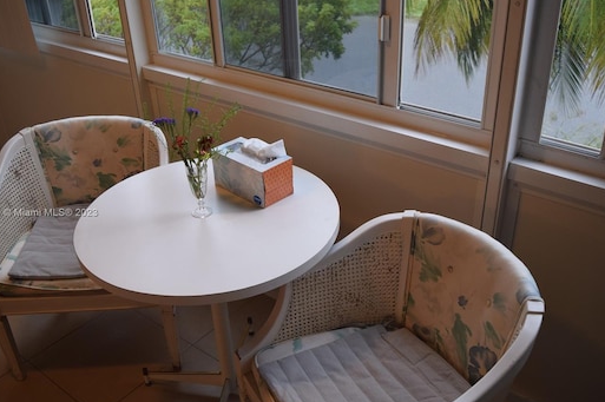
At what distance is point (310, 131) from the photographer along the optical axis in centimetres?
207

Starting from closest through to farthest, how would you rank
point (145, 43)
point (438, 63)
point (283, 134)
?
point (438, 63), point (283, 134), point (145, 43)

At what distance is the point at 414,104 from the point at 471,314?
2.48ft

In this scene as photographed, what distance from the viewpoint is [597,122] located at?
4.89 feet

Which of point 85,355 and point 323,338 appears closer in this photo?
point 323,338

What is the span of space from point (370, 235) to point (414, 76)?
0.58 meters

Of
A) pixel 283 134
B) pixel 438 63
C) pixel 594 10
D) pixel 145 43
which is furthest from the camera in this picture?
pixel 145 43

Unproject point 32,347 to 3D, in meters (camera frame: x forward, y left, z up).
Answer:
(2.26, 1.04, -0.56)

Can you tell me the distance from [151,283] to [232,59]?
4.01ft

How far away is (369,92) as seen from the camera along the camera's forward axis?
6.36 ft

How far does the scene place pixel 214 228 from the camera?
63.1 inches

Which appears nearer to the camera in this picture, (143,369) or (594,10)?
(594,10)

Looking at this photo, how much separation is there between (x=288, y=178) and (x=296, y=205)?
0.29ft

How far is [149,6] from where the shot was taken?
2523 millimetres

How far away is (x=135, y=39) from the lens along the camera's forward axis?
100 inches

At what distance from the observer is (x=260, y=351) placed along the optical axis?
1498 millimetres

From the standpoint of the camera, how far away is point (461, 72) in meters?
1.70

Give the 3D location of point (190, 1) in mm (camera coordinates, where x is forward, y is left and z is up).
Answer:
(2404, 454, 810)

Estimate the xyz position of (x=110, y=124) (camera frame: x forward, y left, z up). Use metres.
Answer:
(2.24, 0.73, 0.29)

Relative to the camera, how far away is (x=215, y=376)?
1935mm

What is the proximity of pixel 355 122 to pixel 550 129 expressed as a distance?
23.7 inches

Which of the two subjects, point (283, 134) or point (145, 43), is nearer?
point (283, 134)

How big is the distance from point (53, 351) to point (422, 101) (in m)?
1.64
